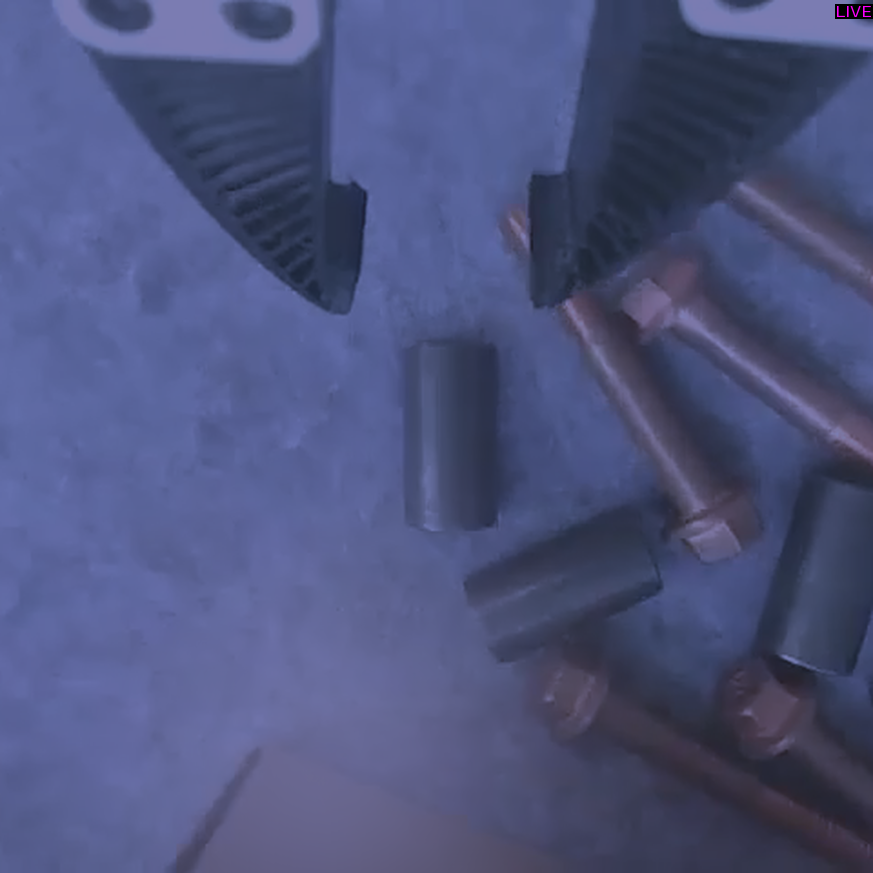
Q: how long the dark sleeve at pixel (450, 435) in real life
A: 0.036 m.
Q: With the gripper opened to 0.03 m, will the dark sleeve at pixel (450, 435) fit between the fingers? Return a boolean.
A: True
